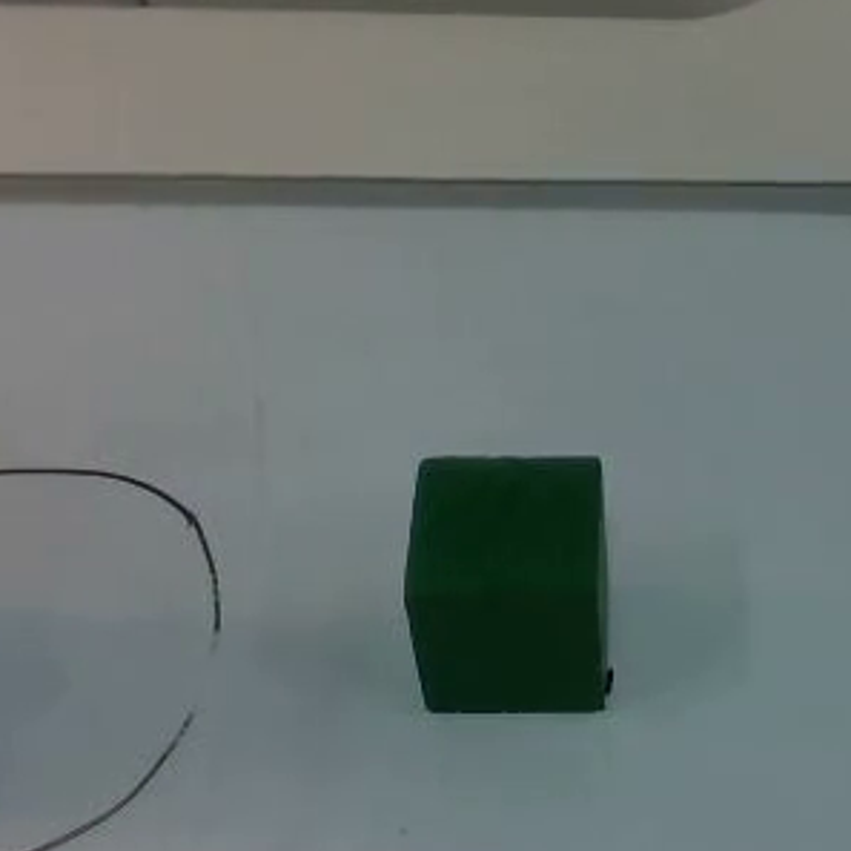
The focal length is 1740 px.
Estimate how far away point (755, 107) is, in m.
0.65
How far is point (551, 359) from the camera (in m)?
0.56
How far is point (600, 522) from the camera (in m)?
0.44
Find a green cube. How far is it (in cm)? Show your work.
Position in the image: (508, 580)
Edges: (507, 457), (507, 712)
Size in the image = 712 − 457 = 255 px
Actual size ≈ 6.7 cm
Distance from the camera = focal length × actual size / size in the image = 1740 × 6.7 / 255 = 45.7 cm
